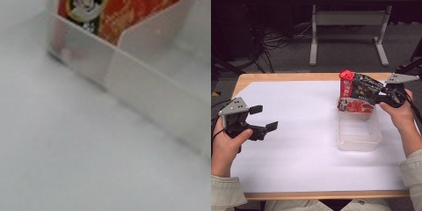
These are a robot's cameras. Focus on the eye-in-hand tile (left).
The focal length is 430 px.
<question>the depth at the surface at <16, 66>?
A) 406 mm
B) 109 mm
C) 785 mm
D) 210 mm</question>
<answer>A</answer>
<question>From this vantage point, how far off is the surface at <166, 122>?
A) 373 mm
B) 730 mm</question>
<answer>A</answer>
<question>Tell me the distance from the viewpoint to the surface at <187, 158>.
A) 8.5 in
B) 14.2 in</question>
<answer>B</answer>
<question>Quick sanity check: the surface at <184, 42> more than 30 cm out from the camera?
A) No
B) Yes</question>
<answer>B</answer>
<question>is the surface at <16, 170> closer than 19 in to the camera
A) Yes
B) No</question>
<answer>A</answer>
